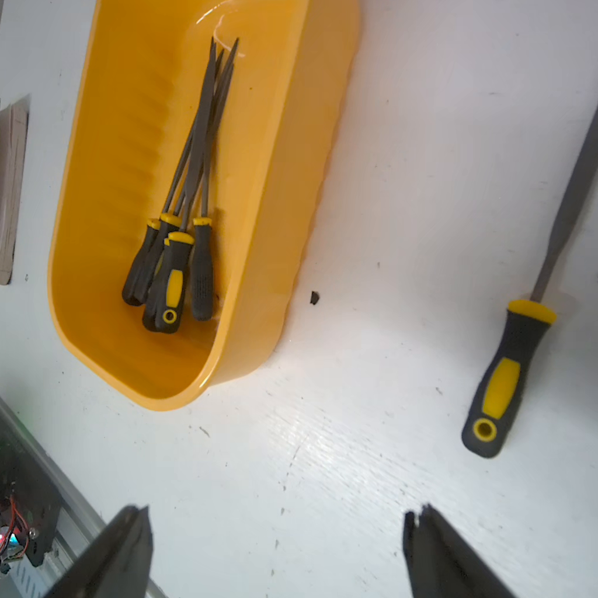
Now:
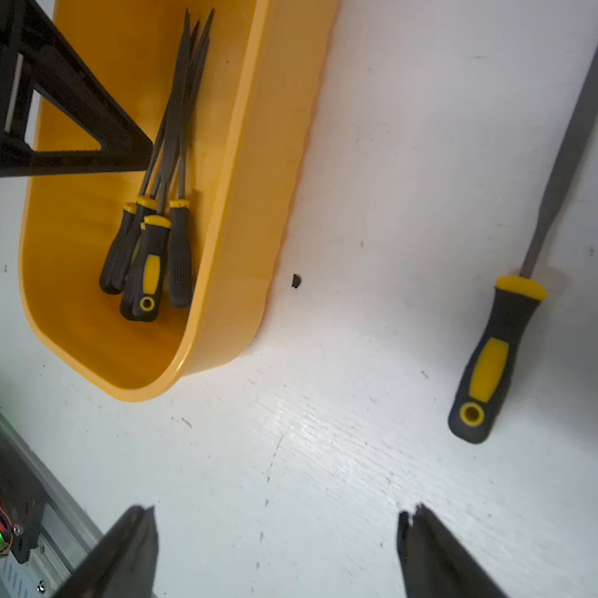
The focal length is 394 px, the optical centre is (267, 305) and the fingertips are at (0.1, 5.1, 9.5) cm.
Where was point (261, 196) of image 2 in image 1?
[285, 218]
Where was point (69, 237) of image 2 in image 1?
[95, 251]
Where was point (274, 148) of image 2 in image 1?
[298, 174]
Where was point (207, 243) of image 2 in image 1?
[232, 260]
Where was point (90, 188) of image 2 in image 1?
[115, 205]
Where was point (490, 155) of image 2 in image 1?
[503, 184]
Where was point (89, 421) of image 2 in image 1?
[107, 428]
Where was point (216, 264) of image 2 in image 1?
[244, 282]
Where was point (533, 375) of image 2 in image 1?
[543, 392]
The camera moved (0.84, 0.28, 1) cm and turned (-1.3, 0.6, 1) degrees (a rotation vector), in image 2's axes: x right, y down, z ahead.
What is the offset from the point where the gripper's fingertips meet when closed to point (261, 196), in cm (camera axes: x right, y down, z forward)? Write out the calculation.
In image 1: (285, 218)
Lens distortion: small
Corrected for the turn = (285, 218) rotated by (1.3, -0.6, -1) degrees = (279, 208)
Parallax in x = 279 - 261 = 18 px
Pixels from centre = 279 - 267 = 12 px
Depth = (focal length * move right - pixels from centre * move ahead) / parallax = (394 * 0.84 - 12 * 1) / 18 = (330.96 - 12) / 18 = 318.96 / 18 = 17.7 cm
Right of the camera: about -0.3 cm
Down from the camera: about -4.6 cm
From the fingertips = (right, down, depth) - fingertips = (-0.3, -4.6, 17.7) - (0.1, 5.1, 9.5) = (-0.4, -9.7, 8.2) cm
Between the fingers? no
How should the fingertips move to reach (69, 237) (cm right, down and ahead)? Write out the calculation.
In image 1: (95, 251)
Lens distortion: small
Corrected for the turn = (95, 251) rotated by (1.3, -0.6, -1) degrees = (88, 245)
Parallax in x = 88 - 69 = 19 px
Pixels from centre = 88 - 267 = -179 px
Depth = (focal length * move right - pixels from centre * move ahead) / parallax = (394 * 0.84 - (-179) * 1) / 19 = (330.96 - (-179)) / 19 = 509.96 / 19 = 26.8 cm
Right of the camera: about -13.5 cm
Down from the camera: about -4.3 cm
From the fingertips = (right, down, depth) - fingertips = (-13.5, -4.3, 26.8) - (0.1, 5.1, 9.5) = (-13.6, -9.4, 17.3) cm
Between the fingers? no
